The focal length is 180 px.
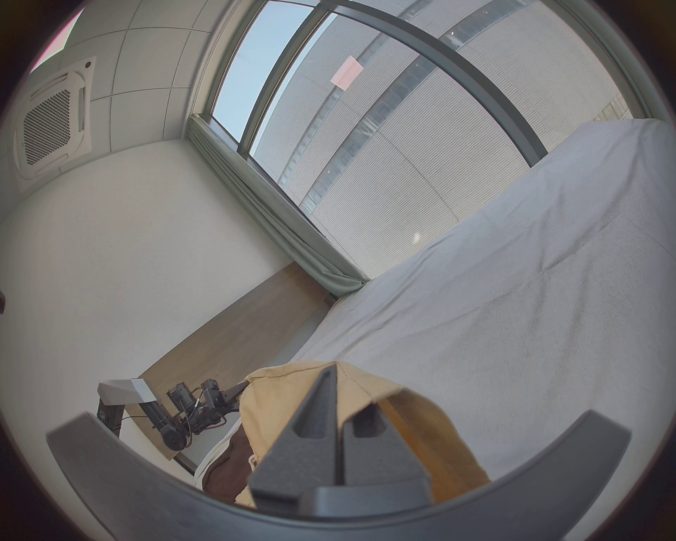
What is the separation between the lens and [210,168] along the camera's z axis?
4.739ft

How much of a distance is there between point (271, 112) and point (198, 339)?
5.483ft

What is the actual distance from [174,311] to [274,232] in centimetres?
86.6

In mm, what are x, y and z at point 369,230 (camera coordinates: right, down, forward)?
(218, -265, 1181)

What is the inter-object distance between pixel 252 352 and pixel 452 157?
60.05 inches

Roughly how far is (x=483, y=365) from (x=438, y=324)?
0.552 ft

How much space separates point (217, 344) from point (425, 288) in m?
1.048

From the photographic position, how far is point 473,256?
472 millimetres

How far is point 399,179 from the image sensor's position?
3.127ft

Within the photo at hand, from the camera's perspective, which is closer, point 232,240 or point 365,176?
point 365,176

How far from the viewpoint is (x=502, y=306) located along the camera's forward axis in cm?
26.0

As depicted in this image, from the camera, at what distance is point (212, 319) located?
2.976ft

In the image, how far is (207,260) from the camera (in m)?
1.082

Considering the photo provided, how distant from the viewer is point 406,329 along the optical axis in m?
0.461

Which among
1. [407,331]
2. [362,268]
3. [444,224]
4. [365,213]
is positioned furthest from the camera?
[362,268]

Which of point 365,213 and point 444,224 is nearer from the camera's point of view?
point 444,224

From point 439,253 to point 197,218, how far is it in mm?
1604

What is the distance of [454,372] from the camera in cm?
24.1

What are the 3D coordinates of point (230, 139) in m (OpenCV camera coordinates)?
(-1.025, -1.267, 1.375)

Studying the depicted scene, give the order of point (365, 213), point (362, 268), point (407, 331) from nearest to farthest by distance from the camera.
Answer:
point (407, 331), point (365, 213), point (362, 268)

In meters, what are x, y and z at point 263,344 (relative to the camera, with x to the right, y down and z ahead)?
(-0.430, 0.435, 0.991)

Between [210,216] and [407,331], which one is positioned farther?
[210,216]

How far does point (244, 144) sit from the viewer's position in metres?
1.317
